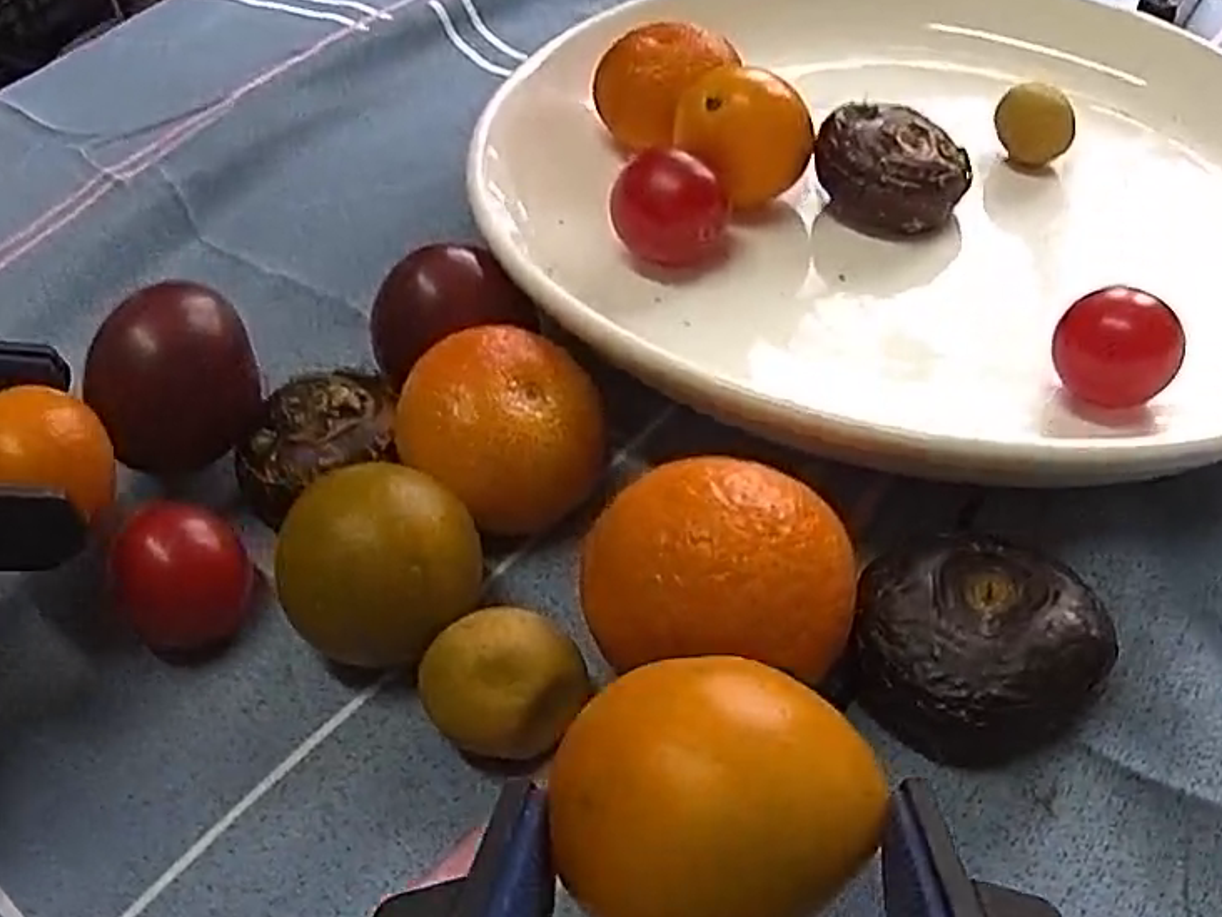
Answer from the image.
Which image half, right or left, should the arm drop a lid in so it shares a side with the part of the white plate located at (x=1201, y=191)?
Right
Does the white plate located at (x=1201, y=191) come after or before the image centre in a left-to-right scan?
After
